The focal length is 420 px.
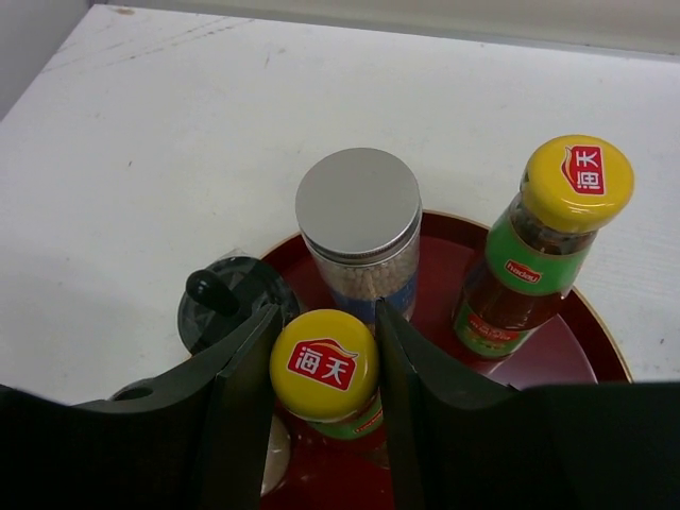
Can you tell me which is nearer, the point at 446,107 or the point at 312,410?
the point at 312,410

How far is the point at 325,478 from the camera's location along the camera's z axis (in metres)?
0.279

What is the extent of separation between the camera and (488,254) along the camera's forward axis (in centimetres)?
19.0

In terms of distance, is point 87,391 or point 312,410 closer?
point 312,410

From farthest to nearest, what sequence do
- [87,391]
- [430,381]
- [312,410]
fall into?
[87,391] > [312,410] > [430,381]

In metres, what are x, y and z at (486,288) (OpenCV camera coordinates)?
(0.070, 0.014, 0.202)

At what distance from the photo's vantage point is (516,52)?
0.411 metres

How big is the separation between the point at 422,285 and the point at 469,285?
0.103m

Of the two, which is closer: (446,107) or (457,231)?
(457,231)

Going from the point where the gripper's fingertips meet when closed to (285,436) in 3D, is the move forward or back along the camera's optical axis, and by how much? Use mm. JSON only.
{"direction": "forward", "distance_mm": 133}

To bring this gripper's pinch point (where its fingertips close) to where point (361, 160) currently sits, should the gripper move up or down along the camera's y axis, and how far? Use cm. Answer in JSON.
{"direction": "up", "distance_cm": 6.5}

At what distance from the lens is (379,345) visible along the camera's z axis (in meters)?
0.122

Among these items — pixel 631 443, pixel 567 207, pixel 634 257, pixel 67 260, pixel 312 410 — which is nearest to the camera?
pixel 631 443

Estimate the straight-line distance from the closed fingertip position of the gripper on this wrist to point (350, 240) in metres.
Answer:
0.043

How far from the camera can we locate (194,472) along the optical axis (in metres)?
0.062

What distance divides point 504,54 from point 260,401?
428 mm

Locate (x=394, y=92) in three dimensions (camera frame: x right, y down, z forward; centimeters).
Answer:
(5.2, -16.4, 41.2)

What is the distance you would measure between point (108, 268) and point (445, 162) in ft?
1.047

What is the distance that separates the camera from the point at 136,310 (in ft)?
1.169

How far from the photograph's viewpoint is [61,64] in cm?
51.4

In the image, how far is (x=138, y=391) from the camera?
7.5 cm

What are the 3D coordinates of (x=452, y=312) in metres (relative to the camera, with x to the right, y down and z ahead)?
(0.082, 0.040, 0.312)

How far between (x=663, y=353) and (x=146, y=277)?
406mm

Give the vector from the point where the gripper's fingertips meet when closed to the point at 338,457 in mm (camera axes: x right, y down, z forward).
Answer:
(3, 116, 135)

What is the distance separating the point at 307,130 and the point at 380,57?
115mm

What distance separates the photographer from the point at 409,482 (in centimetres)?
7.4

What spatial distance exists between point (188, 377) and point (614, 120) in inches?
16.36
